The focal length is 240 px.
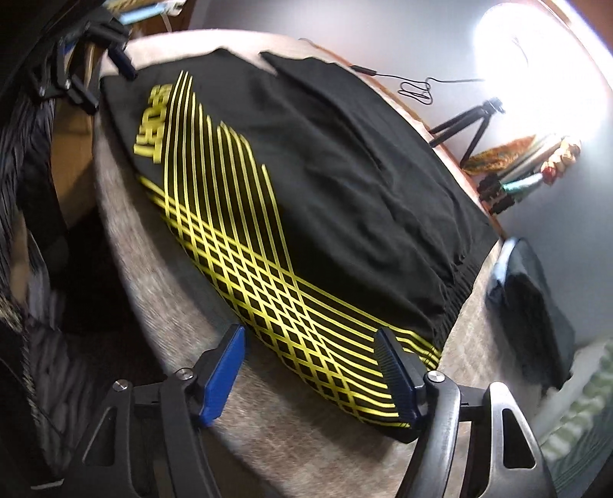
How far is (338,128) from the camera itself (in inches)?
8.42

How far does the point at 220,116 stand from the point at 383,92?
445 millimetres

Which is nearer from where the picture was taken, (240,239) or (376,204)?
(240,239)

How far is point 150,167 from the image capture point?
123 millimetres

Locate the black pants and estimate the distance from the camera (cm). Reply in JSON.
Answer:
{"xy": [325, 184], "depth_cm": 17.1}

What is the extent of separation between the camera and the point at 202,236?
0.12 metres

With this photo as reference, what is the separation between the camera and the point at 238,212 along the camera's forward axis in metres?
0.14

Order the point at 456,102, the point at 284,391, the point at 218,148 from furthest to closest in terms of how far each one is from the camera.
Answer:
the point at 456,102 → the point at 218,148 → the point at 284,391

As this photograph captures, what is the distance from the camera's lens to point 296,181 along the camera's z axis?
16.2 centimetres

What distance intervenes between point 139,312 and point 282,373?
0.09 metres

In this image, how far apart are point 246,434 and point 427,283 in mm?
161

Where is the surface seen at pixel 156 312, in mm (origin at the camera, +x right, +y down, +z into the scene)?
(-80, 26, 103)

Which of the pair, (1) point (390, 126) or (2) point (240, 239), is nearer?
(2) point (240, 239)

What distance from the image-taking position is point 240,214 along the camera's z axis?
0.14 metres

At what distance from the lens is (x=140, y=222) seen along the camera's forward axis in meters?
0.12

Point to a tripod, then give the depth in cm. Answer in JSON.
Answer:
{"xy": [477, 137], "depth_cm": 35.8}

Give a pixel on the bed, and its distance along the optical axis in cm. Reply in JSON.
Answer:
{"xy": [145, 245], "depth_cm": 11.3}

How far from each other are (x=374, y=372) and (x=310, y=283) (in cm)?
6.6

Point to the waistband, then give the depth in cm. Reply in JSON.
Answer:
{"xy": [456, 295], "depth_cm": 19.3}

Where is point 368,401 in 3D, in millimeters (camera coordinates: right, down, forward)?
(34, 78, 113)

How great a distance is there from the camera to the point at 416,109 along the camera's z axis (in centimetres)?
42.9
